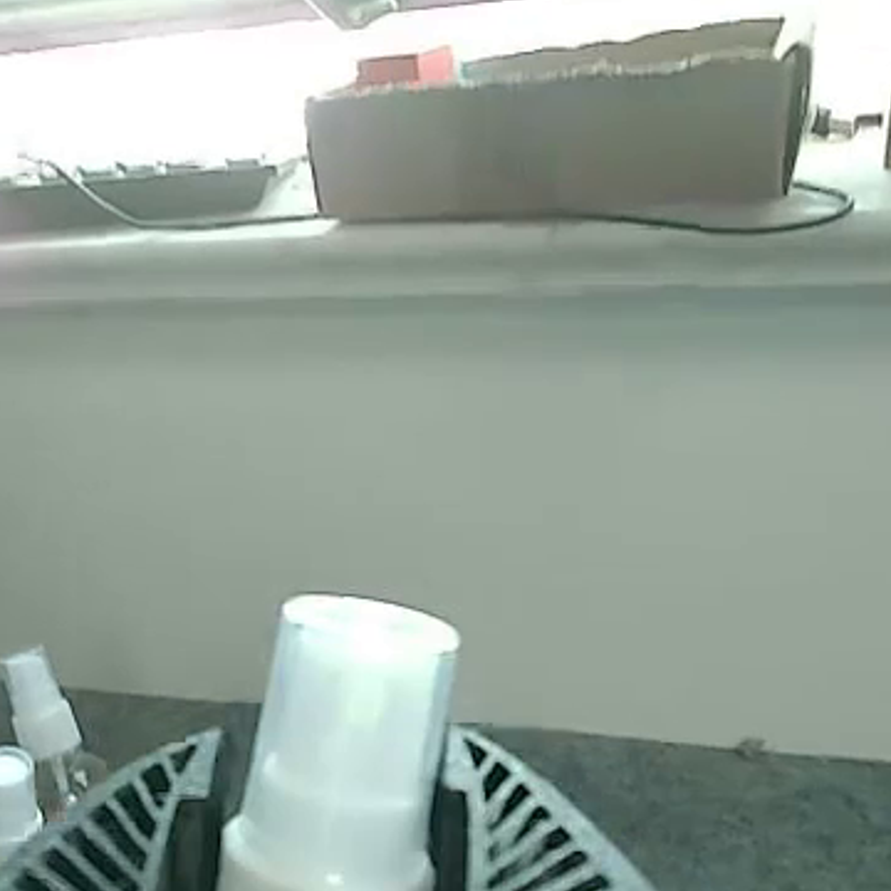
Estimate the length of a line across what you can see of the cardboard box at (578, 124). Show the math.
Physical size ≈ 17.9 cm
Opposite edges: (311, 145), (807, 107)
Size in the image = √((807 - 311)² + (145 - 107)²) = 497 px
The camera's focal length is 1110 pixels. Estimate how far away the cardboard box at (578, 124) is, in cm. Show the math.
Distance from the camera = focal length × physical size / size in the image = 1110 × 17.9 / 497 = 40.0 cm
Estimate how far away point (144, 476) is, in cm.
56.9
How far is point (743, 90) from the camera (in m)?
0.363
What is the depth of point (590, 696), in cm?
54.8
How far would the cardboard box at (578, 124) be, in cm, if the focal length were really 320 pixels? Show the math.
Distance from the camera = focal length × physical size / size in the image = 320 × 17.9 / 497 = 11.5 cm
